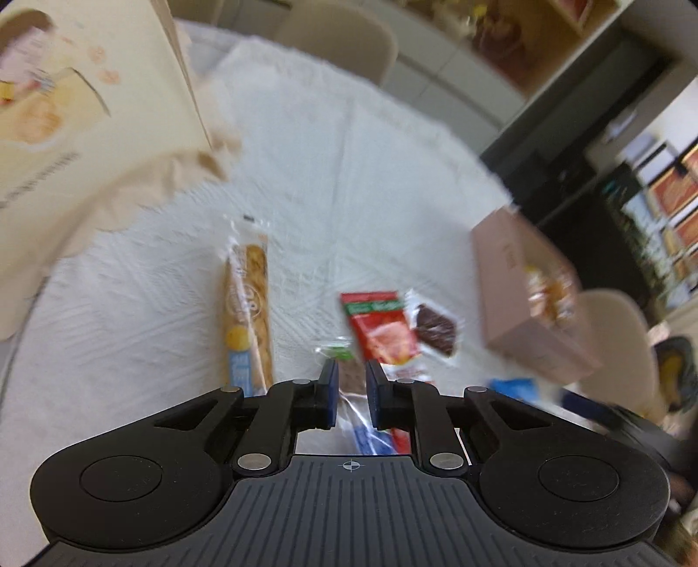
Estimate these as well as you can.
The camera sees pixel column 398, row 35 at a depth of 99.5 cm.
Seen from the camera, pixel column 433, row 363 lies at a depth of 29.9 cm.
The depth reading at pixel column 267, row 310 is 21.1 cm.
